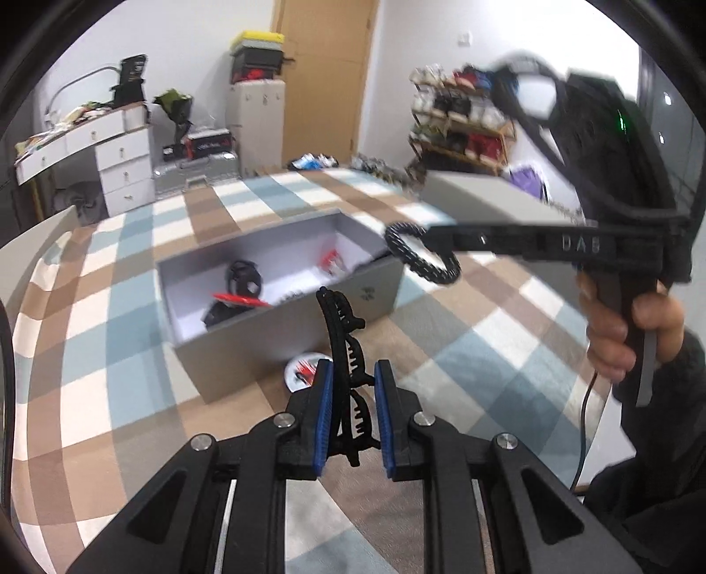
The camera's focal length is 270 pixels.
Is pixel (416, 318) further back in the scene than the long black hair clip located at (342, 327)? yes
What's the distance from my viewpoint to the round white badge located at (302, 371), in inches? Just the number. 7.3
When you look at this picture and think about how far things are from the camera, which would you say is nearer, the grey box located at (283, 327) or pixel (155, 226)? grey box located at (283, 327)
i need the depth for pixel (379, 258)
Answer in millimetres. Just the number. 223
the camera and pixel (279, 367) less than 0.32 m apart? yes
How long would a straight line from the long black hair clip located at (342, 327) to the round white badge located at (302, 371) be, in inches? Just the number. 2.8
